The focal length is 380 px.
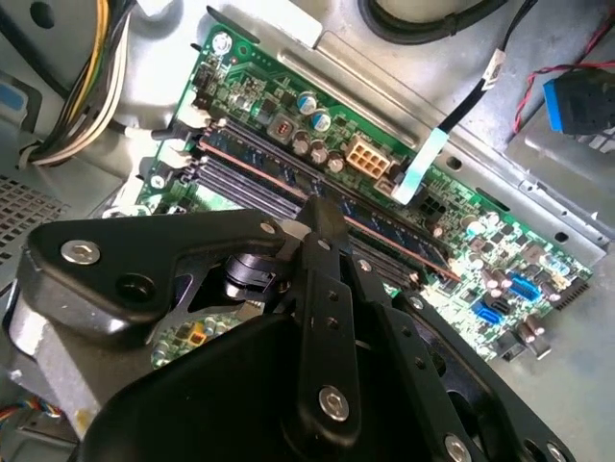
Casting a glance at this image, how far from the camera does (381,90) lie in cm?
18.2

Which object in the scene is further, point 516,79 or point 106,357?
point 516,79

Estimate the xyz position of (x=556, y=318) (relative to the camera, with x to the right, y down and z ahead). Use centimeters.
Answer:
(15.3, 5.4, 23.0)

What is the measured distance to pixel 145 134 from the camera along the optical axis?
175 mm

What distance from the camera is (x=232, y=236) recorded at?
3.88 inches

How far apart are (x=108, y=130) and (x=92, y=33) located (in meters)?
0.042

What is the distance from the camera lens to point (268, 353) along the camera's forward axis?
0.076 meters

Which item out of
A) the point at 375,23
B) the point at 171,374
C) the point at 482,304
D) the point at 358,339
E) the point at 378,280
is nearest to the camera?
the point at 171,374

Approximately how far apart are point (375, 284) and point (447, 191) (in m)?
0.100

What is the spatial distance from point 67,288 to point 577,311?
25.9 cm

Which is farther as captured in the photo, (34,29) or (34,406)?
(34,406)

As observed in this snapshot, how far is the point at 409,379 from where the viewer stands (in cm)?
7.5

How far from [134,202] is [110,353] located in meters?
0.147

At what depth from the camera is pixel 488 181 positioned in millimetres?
203

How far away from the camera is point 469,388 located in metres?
0.094

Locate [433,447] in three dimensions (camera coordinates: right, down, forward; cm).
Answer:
(2.1, 3.6, 6.2)

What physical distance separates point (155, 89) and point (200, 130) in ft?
0.120

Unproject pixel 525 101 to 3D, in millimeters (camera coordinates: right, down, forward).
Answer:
(104, -61, 179)

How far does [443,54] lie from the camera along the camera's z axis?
0.575ft

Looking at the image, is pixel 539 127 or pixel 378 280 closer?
pixel 378 280

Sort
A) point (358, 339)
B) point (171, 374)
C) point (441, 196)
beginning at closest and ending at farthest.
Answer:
point (171, 374)
point (358, 339)
point (441, 196)

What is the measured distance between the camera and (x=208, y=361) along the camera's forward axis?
68 millimetres
